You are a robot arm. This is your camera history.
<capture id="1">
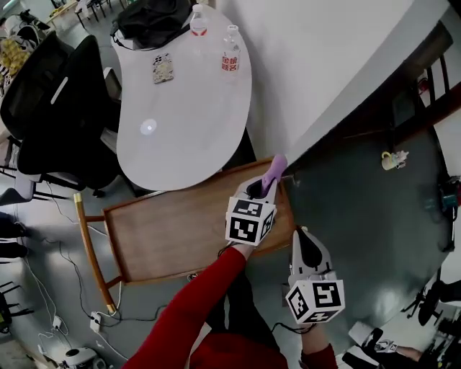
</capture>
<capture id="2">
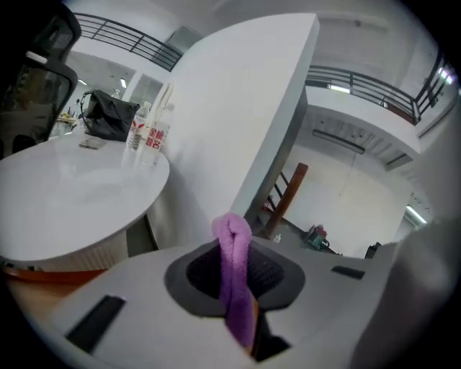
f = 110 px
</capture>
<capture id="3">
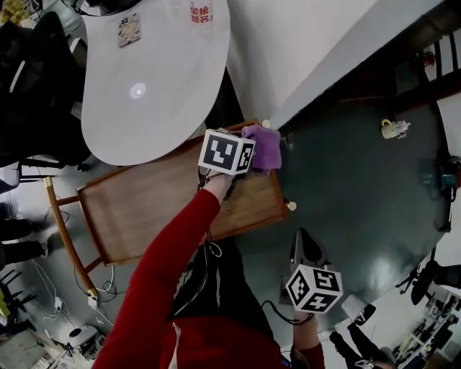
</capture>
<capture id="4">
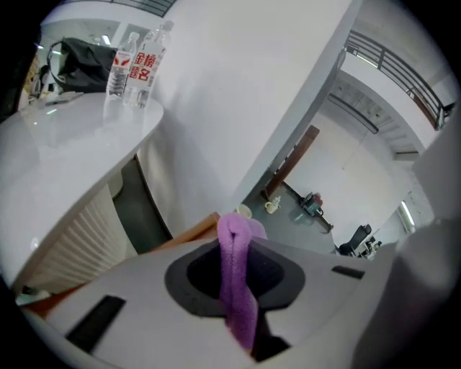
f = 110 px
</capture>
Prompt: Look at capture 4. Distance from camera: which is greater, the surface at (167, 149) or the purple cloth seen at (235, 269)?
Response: surface at (167, 149)

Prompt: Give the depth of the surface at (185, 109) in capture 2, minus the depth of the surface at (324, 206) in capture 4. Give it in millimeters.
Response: -1567

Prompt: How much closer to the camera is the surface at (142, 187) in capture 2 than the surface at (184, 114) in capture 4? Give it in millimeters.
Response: 106

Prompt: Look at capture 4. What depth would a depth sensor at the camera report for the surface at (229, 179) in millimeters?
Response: 234

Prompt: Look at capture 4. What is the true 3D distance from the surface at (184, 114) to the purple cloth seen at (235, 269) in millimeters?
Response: 400

